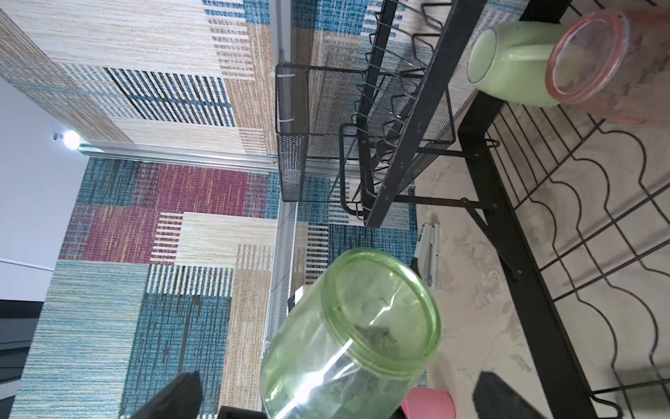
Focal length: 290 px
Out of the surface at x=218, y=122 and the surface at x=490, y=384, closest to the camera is the surface at x=490, y=384.
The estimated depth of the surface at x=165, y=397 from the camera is 7.6 cm.
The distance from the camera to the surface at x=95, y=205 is 77.7 cm.
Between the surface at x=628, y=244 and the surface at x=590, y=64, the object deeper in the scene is the surface at x=628, y=244.
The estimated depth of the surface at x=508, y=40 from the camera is 32.0 cm.
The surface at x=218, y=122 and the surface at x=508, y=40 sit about 61.5 cm from each other.
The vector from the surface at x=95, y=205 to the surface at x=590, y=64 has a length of 101.1 cm.
